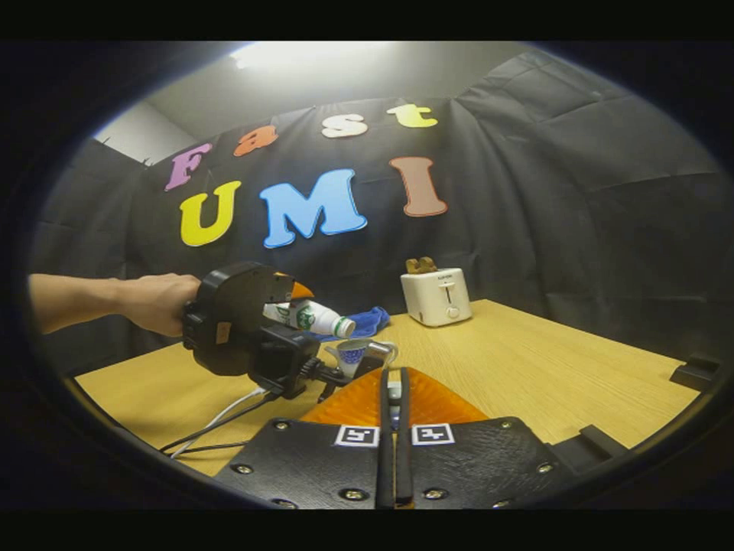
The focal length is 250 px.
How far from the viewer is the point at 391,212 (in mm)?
774

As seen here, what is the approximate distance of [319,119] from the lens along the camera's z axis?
819mm

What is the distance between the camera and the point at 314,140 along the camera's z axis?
81.3 centimetres

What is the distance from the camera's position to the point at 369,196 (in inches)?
30.60

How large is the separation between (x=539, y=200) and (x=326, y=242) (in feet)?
2.33

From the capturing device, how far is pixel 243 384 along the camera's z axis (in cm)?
36.8

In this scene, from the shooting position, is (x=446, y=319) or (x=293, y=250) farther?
(x=293, y=250)

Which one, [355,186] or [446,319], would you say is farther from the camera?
[355,186]

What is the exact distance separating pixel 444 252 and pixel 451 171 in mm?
345

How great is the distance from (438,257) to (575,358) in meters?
0.60

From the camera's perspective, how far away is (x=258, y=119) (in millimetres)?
870

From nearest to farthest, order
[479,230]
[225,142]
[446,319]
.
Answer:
[446,319] < [479,230] < [225,142]

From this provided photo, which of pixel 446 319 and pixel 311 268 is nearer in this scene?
pixel 446 319

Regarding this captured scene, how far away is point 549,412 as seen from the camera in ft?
0.47

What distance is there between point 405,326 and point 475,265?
356mm

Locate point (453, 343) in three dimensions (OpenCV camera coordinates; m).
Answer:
(0.164, 0.149, 0.425)

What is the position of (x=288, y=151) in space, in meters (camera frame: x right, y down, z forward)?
(-0.321, -0.566, 0.820)

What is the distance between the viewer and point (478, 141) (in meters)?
0.69

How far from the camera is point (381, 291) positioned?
0.80m

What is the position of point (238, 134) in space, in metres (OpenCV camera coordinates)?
(-0.633, -0.782, 0.857)

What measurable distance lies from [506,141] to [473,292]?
0.63 metres

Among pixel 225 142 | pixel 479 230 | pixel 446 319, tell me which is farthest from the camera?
pixel 225 142

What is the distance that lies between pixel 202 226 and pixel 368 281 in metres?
0.74
